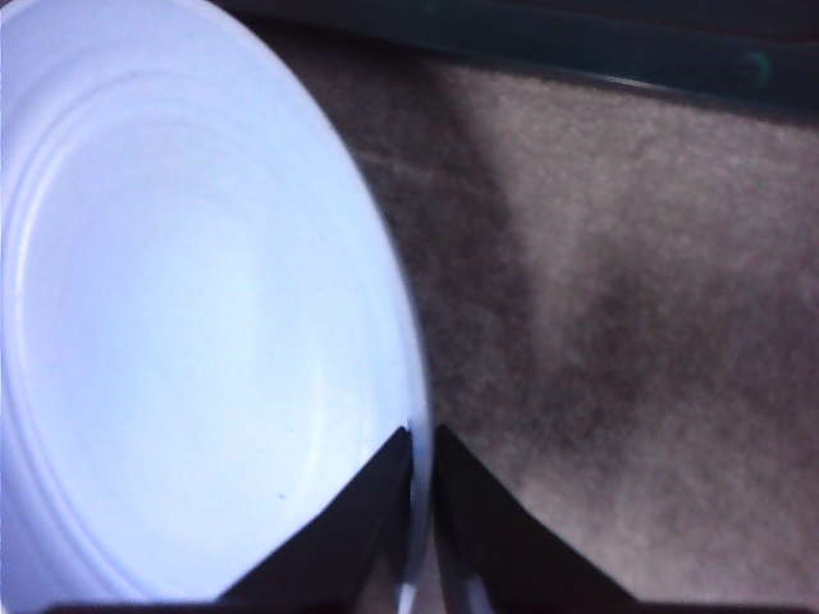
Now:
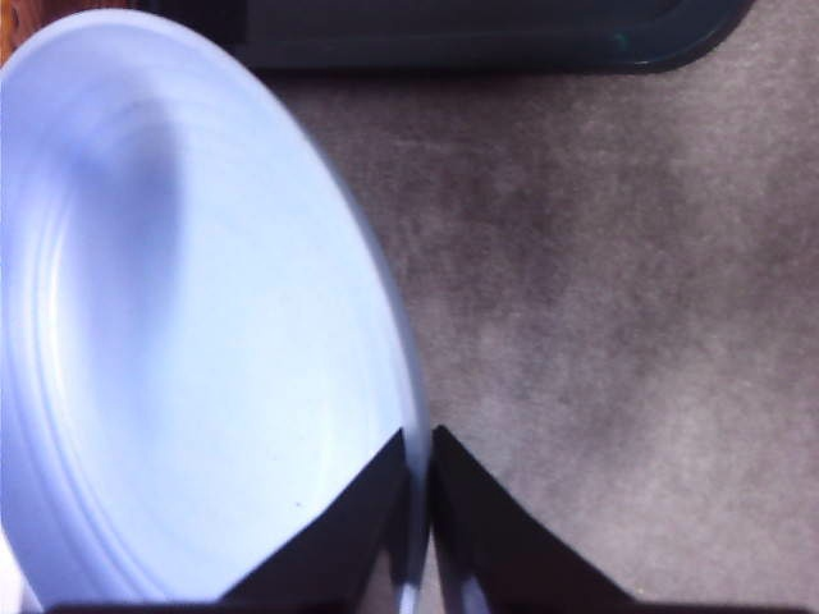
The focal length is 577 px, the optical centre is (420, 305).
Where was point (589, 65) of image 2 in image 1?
[690, 95]
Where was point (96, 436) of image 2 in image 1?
out of view
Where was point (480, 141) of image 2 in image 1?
[482, 177]
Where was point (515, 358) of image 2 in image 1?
hidden
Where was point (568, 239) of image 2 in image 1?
[606, 363]
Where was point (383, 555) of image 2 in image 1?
on the gripper
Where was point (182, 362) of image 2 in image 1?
out of view
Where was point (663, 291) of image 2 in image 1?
[750, 478]
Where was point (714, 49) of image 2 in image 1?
out of view
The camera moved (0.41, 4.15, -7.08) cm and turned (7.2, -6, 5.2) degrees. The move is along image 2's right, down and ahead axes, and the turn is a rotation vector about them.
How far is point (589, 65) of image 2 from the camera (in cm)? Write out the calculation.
In image 1: (690, 95)
Lens distortion: small
Corrected for the turn = (690, 95) rotated by (-7.2, 6, -5.2) degrees = (737, 139)
Parallax in x = 737 - 589 = 148 px
Pixels from centre = 737 - 420 = 317 px
Depth = (focal length * move right - pixels from centre * move ahead) / parallax = (577 * 0.41 - 317 * (-7.08)) / 148 = (236.57 - (-2244.36)) / 148 = 2480.93 / 148 = 16.8 cm
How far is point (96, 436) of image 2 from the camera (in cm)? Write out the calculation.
In image 1: out of view, so can't triangulate
Estimated depth ~ 20.5 cm
